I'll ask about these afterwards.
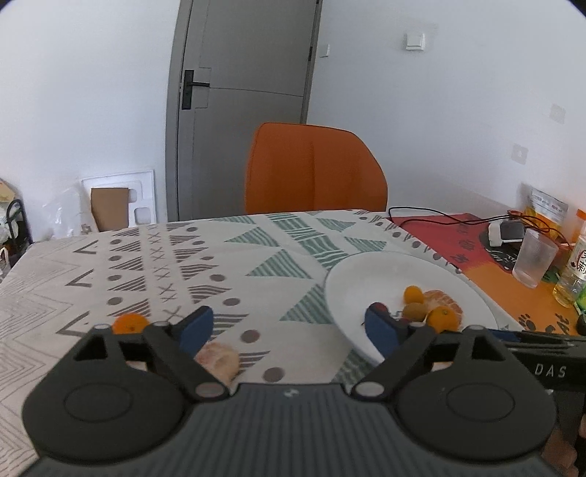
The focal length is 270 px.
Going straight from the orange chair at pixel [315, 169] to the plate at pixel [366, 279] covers 56 cm.
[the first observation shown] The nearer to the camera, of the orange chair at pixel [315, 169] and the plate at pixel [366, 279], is the plate.
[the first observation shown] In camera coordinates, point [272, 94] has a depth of 149 cm.
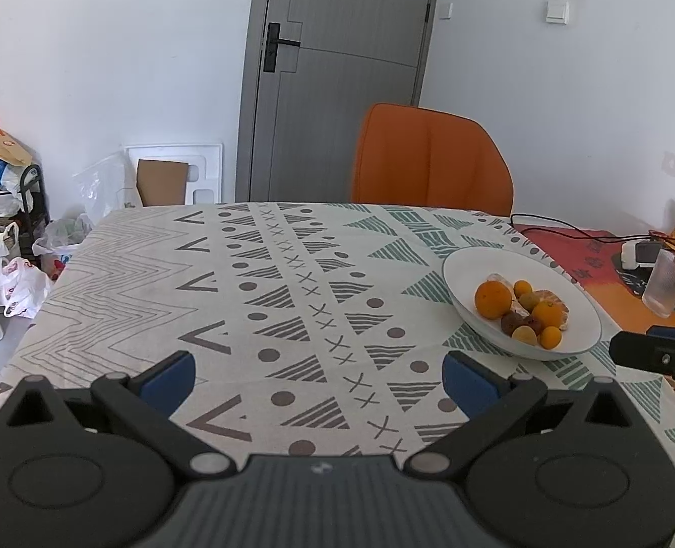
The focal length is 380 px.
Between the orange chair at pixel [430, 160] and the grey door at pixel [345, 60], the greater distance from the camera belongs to the grey door.
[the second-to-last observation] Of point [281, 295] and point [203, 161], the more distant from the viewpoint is point [203, 161].
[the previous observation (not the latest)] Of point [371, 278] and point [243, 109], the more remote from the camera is point [243, 109].
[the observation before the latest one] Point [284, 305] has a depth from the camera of 28 cm.
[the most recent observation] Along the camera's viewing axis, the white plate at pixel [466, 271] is 43 cm out.
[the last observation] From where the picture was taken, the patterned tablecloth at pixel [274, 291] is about 38 cm away.
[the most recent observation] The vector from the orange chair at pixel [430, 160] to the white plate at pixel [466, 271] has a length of 57 cm.
